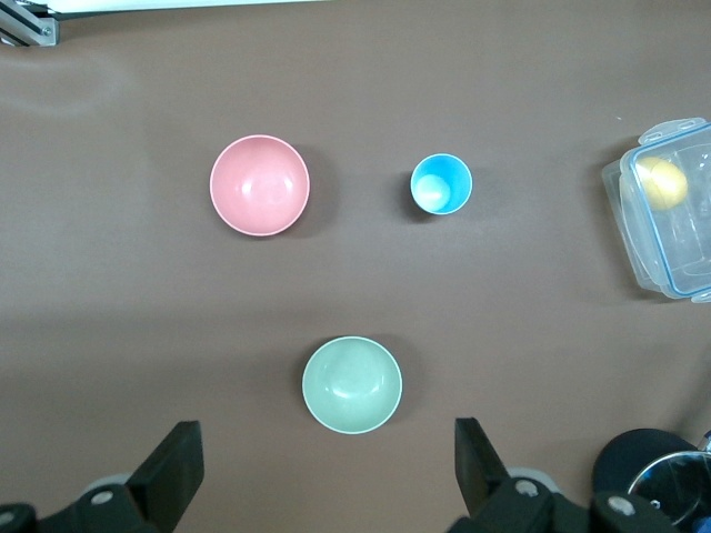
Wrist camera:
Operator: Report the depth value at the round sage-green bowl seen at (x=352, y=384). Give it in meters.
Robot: approximately 0.630 m
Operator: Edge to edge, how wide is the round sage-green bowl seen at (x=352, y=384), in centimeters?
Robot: approximately 14.1 cm
